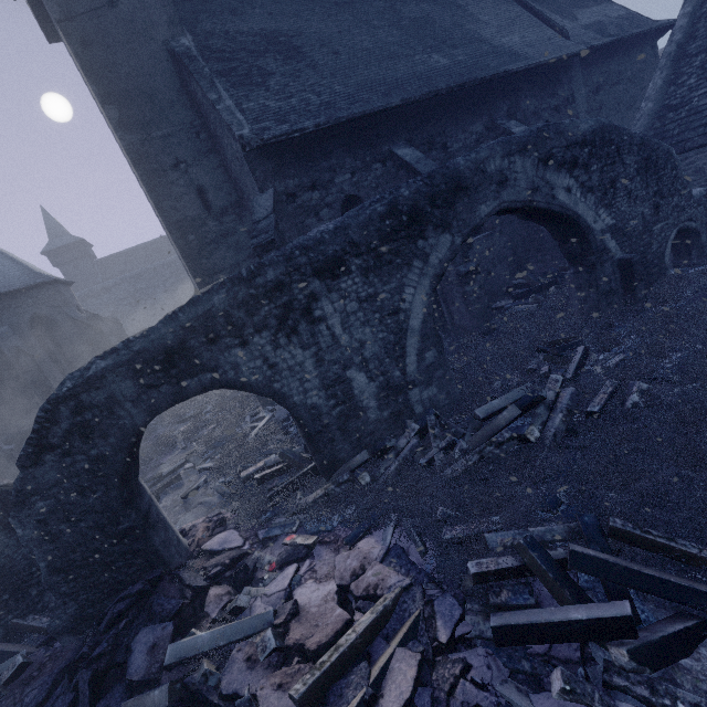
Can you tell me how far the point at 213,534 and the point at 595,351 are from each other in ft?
28.8

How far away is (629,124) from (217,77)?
55.4ft

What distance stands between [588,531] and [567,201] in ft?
22.2

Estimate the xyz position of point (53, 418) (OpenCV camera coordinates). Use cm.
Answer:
(-431, 93, 508)

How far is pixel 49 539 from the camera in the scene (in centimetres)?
532

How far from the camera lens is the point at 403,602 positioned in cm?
423

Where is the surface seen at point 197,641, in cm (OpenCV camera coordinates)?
(-198, 365, 449)

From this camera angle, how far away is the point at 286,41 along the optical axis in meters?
11.1

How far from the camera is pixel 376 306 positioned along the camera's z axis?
6.57 m

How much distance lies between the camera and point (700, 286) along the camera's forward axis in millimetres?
8445

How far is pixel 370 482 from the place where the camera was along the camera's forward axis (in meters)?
6.17

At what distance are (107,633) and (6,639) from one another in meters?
3.16

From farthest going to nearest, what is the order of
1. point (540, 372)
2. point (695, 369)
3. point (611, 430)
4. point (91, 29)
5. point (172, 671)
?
point (91, 29) → point (540, 372) → point (695, 369) → point (611, 430) → point (172, 671)

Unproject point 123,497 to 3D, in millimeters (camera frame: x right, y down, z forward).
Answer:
(-3634, 2275, 5578)

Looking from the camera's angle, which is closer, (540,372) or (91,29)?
(540,372)

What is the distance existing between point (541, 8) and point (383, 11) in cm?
790

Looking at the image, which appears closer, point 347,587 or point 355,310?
point 347,587

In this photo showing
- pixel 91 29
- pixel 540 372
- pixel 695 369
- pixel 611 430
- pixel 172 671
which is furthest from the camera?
pixel 91 29

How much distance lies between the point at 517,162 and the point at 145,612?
390 inches

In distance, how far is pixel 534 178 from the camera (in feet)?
23.8

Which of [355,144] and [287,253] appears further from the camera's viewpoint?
[355,144]

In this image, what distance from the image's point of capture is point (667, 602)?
3.41 metres

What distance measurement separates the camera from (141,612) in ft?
16.2
